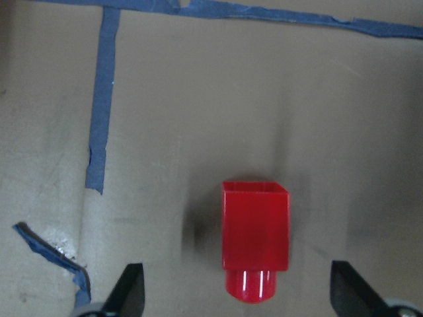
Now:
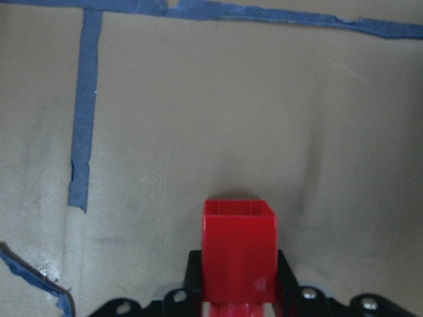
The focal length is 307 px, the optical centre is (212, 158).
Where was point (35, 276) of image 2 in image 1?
[53, 253]
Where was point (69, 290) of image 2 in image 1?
[84, 267]
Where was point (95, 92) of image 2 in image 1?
[112, 83]
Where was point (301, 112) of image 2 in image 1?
[300, 103]
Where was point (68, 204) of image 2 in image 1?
[85, 186]
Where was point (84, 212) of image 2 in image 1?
[101, 194]
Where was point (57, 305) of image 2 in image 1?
[73, 281]
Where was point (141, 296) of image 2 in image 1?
[152, 272]
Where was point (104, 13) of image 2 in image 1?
[121, 11]
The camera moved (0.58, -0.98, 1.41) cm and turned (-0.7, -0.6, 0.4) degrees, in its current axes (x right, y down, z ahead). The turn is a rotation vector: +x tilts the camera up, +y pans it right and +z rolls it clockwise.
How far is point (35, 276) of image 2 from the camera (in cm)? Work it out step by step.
Match in image 1: (53, 253)
Lens distortion: small
With the camera's turn undone = (53, 253) rotated by (0.7, 0.6, -0.4) degrees = (58, 249)
Shift in y = 249 − 276 = -27 px
Pixels from centre = 249 − 158 = 91 px
Depth = (focal length × move down − pixels from centre × move ahead) / shift = (307 × (-0.98) − 91 × 1.41) / (-27) = (-300.86 − 128.31) / (-27) = -429.17 / (-27) = 15.9 cm
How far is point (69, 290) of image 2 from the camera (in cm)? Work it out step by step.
Match in image 1: (84, 267)
Lens distortion: small
With the camera's turn undone = (84, 267) rotated by (0.7, 0.6, -0.4) degrees = (89, 263)
Shift in y = 263 − 290 = -27 px
Pixels from centre = 263 − 158 = 105 px
Depth = (focal length × move down − pixels from centre × move ahead) / shift = (307 × (-0.98) − 105 × 1.41) / (-27) = (-300.86 − 148.05) / (-27) = -448.91 / (-27) = 16.6 cm
